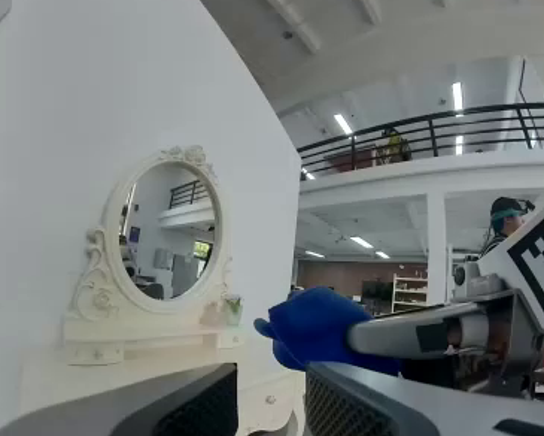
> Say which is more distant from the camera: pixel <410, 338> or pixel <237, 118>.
Pixel <237, 118>, by depth.
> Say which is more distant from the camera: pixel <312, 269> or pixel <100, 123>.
Pixel <312, 269>, by depth.
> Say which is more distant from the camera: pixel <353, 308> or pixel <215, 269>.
Pixel <215, 269>, by depth.
